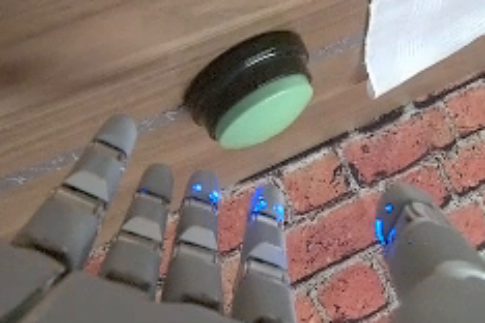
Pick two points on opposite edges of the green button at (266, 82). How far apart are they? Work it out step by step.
True size ≈ 7.7 cm
Edge pixels: (202, 125), (307, 55)
Size in the image = √((307 − 202)² + (125 − 55)²) = 126 px
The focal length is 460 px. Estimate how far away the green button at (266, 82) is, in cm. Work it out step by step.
Depth = focal length × true size ÷ size in the image = 460 × 7.7 ÷ 126 = 28.1 cm
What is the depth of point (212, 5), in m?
0.221
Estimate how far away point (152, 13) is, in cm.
20.5
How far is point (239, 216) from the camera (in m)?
0.573
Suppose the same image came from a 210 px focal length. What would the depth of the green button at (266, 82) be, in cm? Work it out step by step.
Depth = focal length × true size ÷ size in the image = 210 × 7.7 ÷ 126 = 12.8 cm
